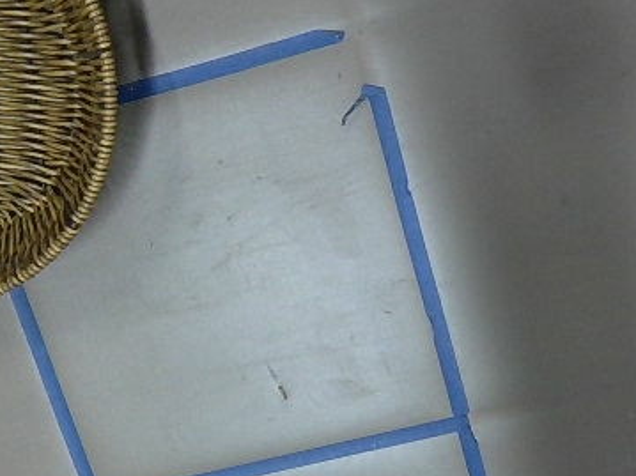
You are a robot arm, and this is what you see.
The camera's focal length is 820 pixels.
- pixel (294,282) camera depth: 48.0 cm
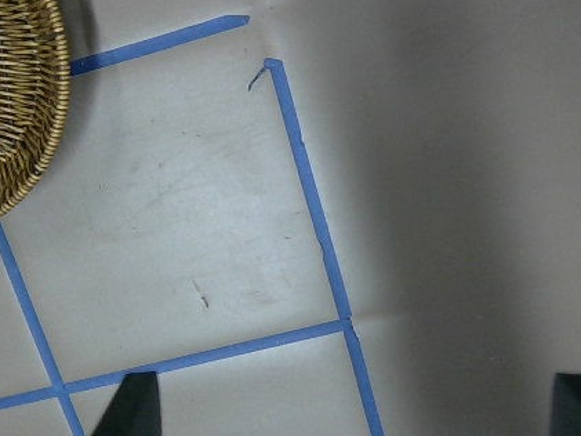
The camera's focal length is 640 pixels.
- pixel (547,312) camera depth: 47.7 cm
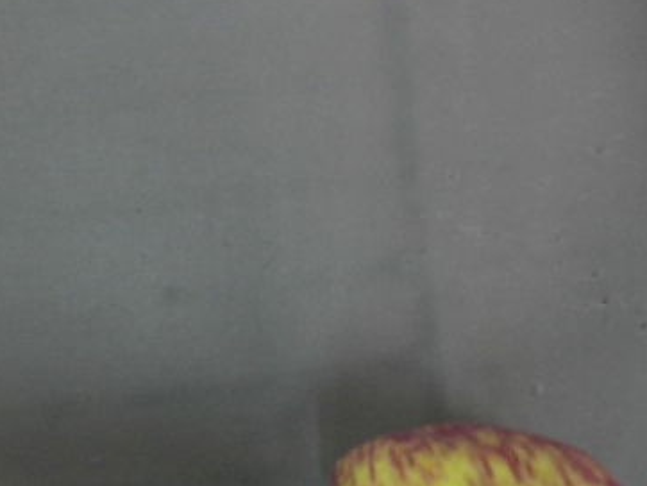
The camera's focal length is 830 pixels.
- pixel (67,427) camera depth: 17.8 cm
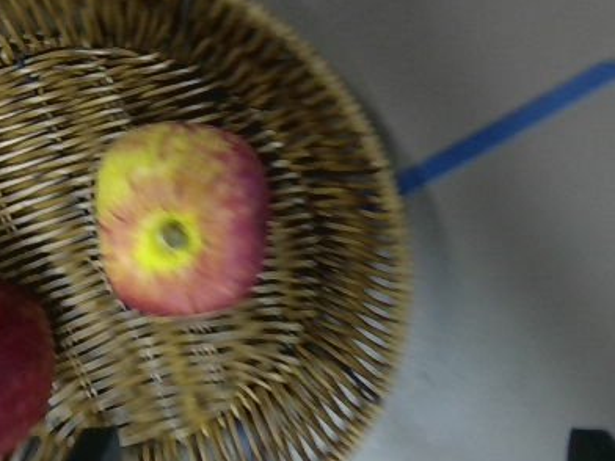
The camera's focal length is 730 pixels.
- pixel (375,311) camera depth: 27.9 cm
